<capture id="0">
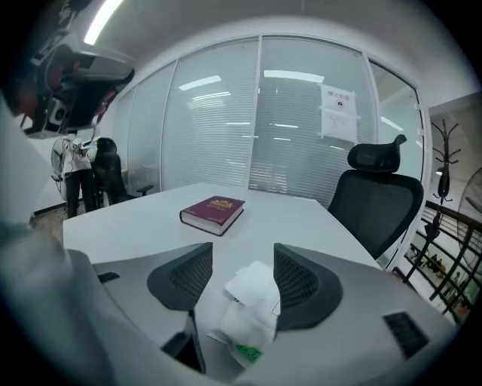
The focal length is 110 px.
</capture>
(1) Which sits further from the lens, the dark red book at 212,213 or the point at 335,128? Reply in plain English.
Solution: The point at 335,128 is more distant.
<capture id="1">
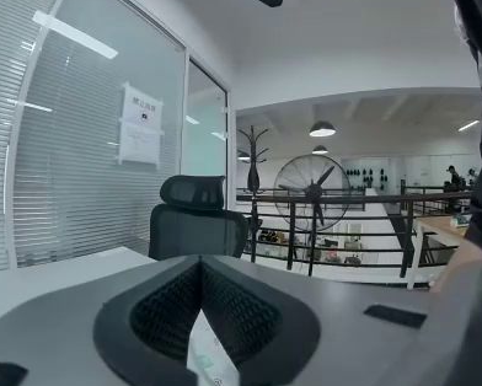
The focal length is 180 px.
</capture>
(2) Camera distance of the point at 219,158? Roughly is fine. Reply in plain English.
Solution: I'd say 81 in.
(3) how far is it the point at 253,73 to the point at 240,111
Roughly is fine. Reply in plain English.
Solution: That's roughly 22 in.
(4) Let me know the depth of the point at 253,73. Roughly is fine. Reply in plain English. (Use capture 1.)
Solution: I'd estimate 87 in.
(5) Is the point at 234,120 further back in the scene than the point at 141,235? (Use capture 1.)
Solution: Yep.
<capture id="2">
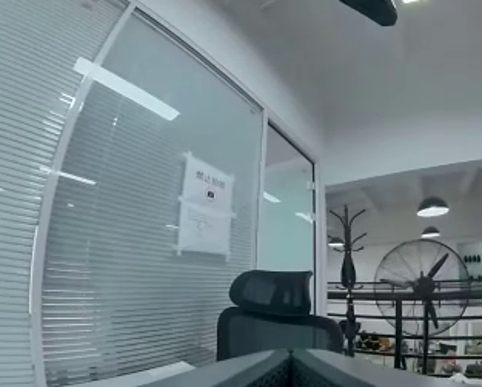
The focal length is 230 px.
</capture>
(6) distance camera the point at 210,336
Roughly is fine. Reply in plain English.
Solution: 40 in from the camera.
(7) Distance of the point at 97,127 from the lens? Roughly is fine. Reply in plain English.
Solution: It's roughly 34 in from the lens.
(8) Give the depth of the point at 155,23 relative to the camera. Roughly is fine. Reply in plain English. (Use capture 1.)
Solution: It's 37 in away.
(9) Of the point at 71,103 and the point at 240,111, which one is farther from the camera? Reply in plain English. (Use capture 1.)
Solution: It would be the point at 240,111.
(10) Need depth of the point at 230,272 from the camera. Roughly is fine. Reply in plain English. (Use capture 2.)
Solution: I'd say 48 in.
